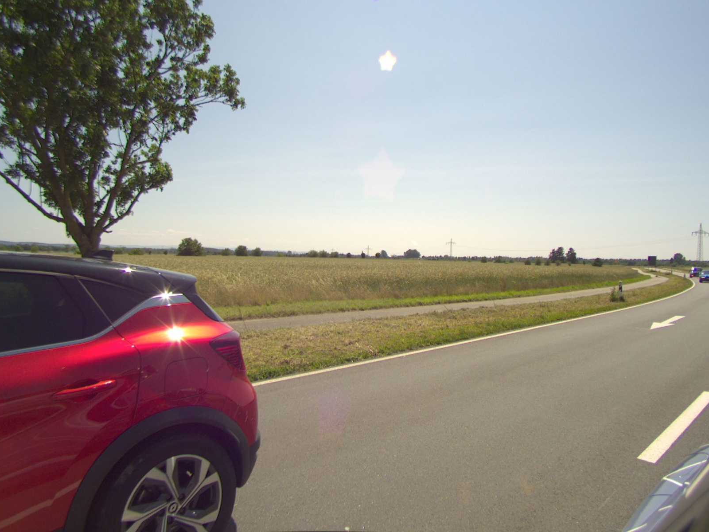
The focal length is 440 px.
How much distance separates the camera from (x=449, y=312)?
1509cm

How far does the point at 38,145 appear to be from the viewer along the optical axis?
35.1ft

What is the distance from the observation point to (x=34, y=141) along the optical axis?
1066 centimetres

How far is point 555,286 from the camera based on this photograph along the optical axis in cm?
3276

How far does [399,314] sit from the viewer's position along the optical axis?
14925mm

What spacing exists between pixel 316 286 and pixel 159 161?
813cm

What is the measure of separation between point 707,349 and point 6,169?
1647 cm

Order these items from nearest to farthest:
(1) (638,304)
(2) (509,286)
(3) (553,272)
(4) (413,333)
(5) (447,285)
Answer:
(4) (413,333) < (1) (638,304) < (5) (447,285) < (2) (509,286) < (3) (553,272)

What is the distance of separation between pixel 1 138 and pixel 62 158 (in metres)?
3.71

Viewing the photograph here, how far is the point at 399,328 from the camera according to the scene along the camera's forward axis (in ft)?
36.8

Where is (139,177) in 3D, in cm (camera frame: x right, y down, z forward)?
(-635, -249, 1255)

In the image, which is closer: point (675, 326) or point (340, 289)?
point (675, 326)

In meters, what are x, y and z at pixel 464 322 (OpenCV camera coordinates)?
(2.88, 1.44, 11.87)

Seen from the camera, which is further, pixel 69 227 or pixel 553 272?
pixel 553 272

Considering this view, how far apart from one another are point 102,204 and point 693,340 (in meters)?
15.1

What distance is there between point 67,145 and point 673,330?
15.5 m

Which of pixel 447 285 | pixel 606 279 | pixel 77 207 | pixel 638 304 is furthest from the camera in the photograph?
pixel 606 279

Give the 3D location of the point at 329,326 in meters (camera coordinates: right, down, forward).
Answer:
(-0.63, 1.50, 11.19)

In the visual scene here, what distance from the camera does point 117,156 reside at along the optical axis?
520 inches

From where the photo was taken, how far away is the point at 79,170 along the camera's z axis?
1094 centimetres

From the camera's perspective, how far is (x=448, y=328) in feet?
35.4

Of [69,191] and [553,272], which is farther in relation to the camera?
[553,272]

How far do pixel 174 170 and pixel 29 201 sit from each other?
3.95 metres
